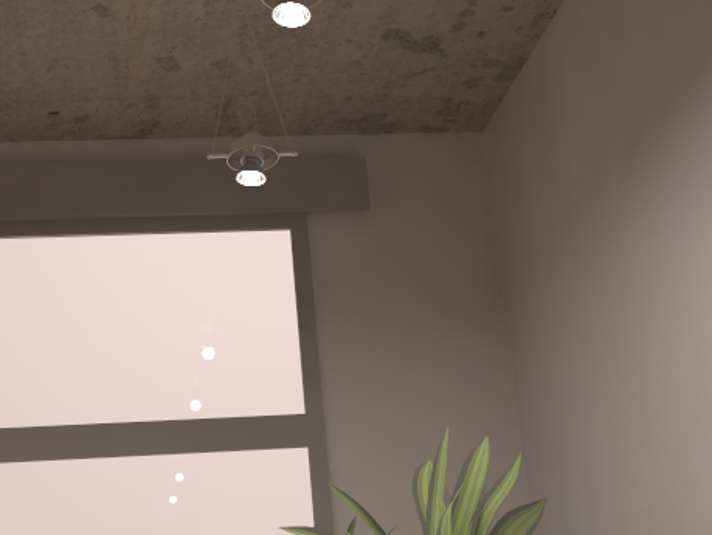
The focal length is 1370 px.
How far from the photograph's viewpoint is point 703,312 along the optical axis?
9.57 feet

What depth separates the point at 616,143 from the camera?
337 cm

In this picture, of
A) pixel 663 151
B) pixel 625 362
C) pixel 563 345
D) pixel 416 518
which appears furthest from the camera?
pixel 416 518

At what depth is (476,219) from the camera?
438 cm

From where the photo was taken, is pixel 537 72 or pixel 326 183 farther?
pixel 326 183

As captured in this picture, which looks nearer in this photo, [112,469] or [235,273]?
[112,469]

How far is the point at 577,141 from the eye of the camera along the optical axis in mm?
3628

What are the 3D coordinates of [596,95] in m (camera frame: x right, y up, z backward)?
(0.60, 0.43, -3.49)

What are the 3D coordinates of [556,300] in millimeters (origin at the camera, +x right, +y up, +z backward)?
(551, -92, -3826)

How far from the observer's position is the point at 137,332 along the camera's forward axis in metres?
4.07

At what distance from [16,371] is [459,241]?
143 cm

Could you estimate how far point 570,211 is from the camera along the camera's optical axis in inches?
146

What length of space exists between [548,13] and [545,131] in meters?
0.33

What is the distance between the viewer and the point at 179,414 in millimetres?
4009

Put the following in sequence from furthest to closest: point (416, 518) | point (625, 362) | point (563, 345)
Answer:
point (416, 518), point (563, 345), point (625, 362)

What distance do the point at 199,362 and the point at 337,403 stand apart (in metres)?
0.43

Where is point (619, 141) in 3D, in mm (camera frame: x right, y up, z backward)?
(630, 300, -3346)

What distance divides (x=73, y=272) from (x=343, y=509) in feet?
3.53

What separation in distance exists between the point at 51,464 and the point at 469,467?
178 centimetres

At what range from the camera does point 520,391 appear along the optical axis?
4.17m

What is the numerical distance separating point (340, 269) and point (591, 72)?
1.09 metres

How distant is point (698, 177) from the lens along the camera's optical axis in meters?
2.92

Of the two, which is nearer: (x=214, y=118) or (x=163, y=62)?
(x=163, y=62)
